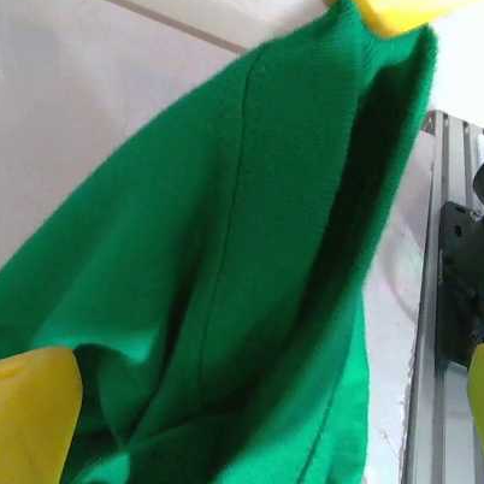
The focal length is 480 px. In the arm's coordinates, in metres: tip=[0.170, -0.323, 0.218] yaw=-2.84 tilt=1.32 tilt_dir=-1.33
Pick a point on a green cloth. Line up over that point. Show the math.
Green cloth: at (199, 272)
Spot straight below the gripper: (273, 370)
Offset right in the picture ≈ -0.019 m
Offset up in the picture ≈ 0.008 m
Picture right, in the arm's axes = (cos(yaw), sin(yaw)) = (cos(-2.84), sin(-2.84)) = (-0.955, -0.297)
Picture up, in the arm's axes = (-sin(yaw), cos(yaw)) = (0.297, -0.955)
Move = offset right × picture right + offset up × picture up = -0.019 × (-0.955, -0.297) + 0.008 × (0.297, -0.955) = (0.021, -0.002) m
Target = tip + move = (0.170, -0.323) + (0.021, -0.002) = (0.191, -0.325) m
Length of the move = √(0.021² + (-0.002)²) = 0.021 m
Lined up already (within 0.02 m)? 0.021 ≥ 0.02, so no
